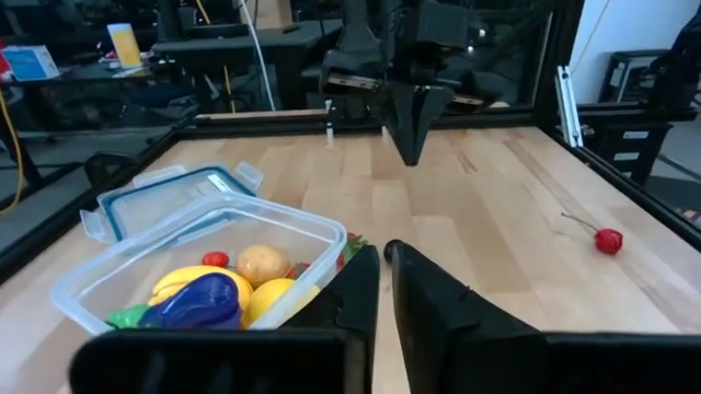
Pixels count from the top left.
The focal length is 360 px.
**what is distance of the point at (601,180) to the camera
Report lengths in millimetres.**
497 mm

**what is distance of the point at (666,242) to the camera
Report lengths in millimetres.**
372 mm

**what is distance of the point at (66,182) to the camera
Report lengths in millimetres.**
2391 mm

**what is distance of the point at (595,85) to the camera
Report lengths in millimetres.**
3147 mm

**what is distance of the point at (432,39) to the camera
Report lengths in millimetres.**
296 mm

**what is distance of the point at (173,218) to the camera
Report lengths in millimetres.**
343 mm

